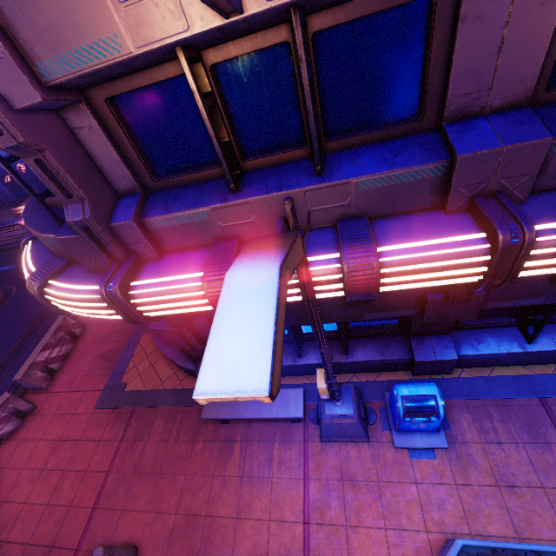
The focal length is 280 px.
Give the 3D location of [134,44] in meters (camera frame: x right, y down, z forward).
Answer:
(-1.34, -2.18, 2.60)

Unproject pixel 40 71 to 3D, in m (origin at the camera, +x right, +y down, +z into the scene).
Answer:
(-2.39, -2.08, 2.80)

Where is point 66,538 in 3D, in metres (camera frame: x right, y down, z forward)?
(-4.74, 5.83, 6.23)

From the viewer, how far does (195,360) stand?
7.66 metres

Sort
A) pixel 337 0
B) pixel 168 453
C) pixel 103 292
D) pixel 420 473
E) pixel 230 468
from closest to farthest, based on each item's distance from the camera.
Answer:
1. pixel 337 0
2. pixel 103 292
3. pixel 420 473
4. pixel 230 468
5. pixel 168 453

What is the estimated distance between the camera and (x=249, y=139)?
383 cm

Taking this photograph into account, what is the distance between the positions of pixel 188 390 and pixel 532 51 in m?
9.11

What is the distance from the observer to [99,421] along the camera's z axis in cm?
802

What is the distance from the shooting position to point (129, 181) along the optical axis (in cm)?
407

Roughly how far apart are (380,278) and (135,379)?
844 cm

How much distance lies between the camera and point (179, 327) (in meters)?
5.60

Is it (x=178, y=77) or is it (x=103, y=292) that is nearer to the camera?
(x=178, y=77)

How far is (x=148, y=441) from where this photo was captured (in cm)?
727

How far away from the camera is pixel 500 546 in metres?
4.06

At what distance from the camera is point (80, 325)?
10789 mm

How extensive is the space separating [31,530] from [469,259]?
10.6 m

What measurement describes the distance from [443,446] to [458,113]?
594cm

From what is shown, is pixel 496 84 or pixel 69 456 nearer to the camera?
pixel 496 84

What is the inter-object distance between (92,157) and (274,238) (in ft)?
11.3

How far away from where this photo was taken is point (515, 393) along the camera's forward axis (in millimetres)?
6000

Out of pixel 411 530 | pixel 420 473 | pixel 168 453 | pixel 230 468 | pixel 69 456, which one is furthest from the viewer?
pixel 69 456

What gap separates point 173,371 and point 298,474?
469 cm

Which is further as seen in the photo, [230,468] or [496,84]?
[230,468]
